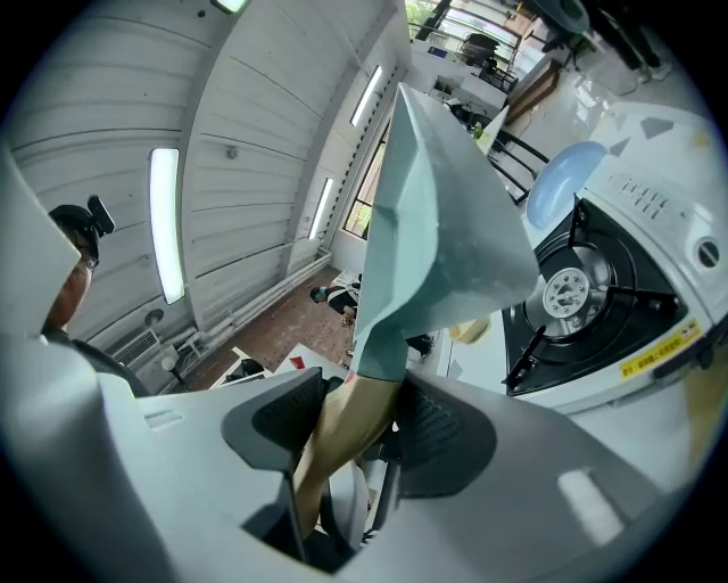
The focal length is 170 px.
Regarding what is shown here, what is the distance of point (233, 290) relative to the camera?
2302 mm

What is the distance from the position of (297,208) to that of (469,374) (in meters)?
3.094

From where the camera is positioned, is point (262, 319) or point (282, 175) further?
point (262, 319)

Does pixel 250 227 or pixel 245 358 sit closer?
pixel 245 358

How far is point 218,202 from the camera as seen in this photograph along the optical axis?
4.588 feet

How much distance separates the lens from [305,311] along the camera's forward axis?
328.4cm

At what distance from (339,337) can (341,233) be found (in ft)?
8.363

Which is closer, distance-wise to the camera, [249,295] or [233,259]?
[233,259]

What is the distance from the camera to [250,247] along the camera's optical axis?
2253mm

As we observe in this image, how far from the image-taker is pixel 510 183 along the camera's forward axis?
5.380 ft

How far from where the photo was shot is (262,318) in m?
2.706

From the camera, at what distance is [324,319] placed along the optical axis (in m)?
3.330

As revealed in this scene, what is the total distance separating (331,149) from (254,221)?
1.900 metres

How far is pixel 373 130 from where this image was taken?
3081 mm

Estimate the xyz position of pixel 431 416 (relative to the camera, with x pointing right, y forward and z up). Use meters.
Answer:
(0.033, 0.066, -0.060)

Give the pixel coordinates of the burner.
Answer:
(565, 292)

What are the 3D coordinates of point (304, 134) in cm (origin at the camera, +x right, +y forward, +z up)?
(-80.4, 188.7, 213.4)

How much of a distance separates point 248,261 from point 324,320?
1733 mm
